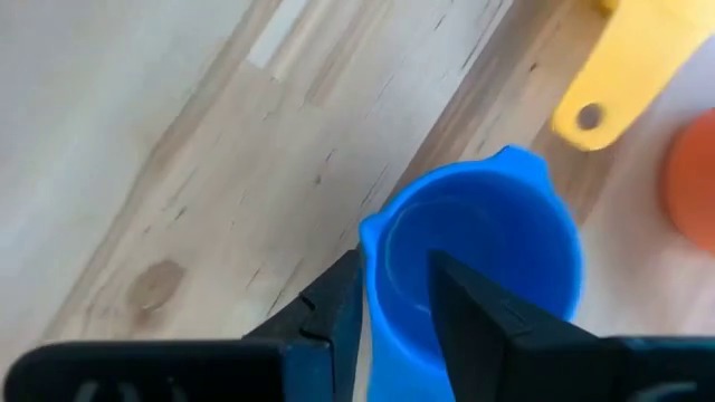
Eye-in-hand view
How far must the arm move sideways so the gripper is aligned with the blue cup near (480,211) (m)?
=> 0.040 to the right
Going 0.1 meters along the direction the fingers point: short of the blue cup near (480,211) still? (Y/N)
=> N
